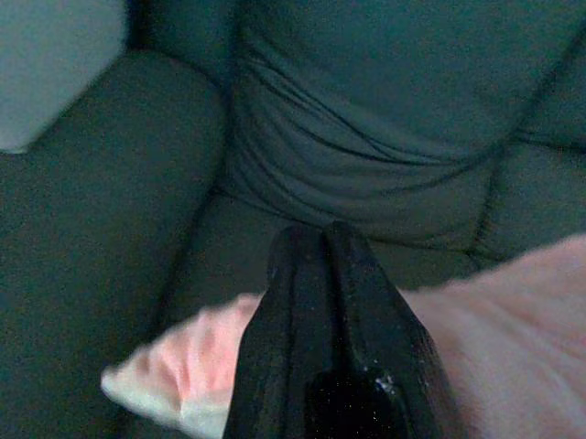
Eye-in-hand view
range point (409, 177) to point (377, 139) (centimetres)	9.0
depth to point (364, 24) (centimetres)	49.8
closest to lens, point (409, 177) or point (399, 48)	point (399, 48)
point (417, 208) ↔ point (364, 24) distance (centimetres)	30.3
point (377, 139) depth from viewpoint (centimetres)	57.6
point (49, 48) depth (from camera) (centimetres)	33.1
